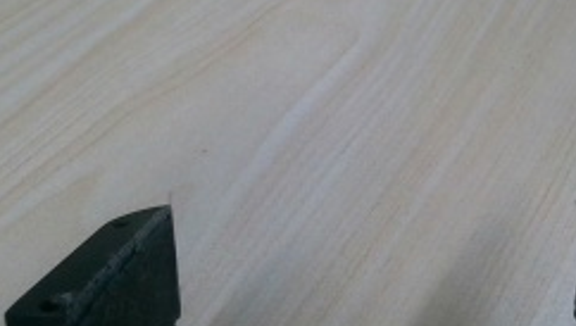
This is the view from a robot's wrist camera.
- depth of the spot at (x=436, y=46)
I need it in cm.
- 16.2 centimeters.
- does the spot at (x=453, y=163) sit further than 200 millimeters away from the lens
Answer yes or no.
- No.
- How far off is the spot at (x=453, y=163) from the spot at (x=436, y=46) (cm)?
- 4.3 centimeters.
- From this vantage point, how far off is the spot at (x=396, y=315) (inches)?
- 4.7 inches.
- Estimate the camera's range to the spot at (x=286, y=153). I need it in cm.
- 14.2 centimeters.
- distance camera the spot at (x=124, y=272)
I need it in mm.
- 78 millimeters.
